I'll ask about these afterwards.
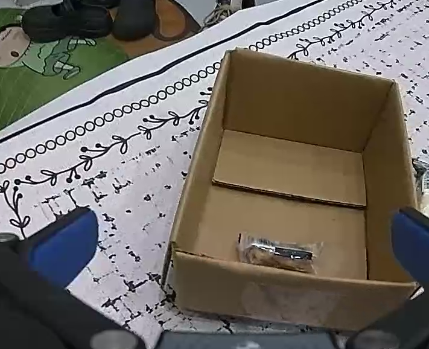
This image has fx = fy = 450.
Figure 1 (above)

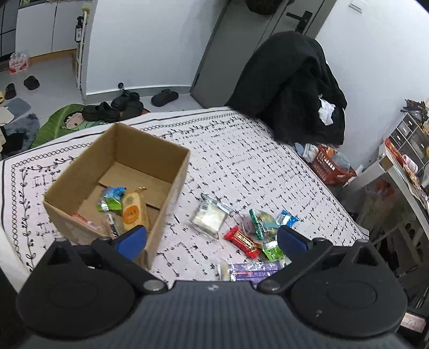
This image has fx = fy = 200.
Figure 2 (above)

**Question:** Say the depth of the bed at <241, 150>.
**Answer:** About 53.3 centimetres

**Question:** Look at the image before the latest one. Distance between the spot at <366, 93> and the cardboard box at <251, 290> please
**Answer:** About 20.9 centimetres

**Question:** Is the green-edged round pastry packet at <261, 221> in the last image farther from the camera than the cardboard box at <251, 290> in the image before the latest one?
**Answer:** Yes

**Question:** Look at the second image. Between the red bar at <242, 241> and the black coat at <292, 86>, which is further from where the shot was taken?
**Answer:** The black coat

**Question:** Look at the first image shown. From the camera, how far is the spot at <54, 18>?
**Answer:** About 109.6 centimetres

